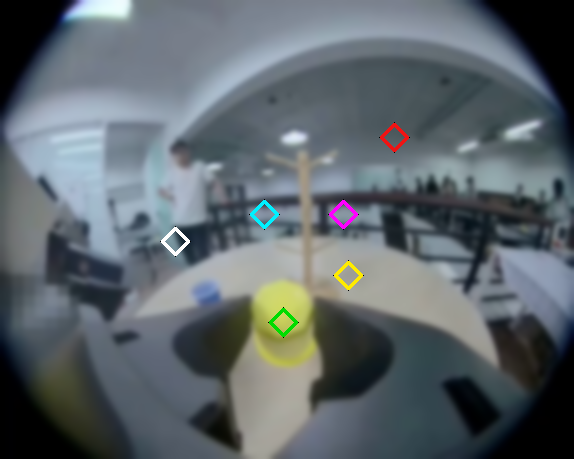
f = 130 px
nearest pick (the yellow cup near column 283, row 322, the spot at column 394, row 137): The yellow cup near column 283, row 322.
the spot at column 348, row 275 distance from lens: 0.40 m.
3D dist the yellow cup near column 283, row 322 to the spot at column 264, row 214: 6.78 m.
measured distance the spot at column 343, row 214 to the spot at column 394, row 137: 3.48 m.
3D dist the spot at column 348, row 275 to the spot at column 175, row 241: 2.64 m.
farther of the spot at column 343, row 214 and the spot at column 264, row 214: The spot at column 264, row 214.
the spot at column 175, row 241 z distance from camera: 1.99 m.
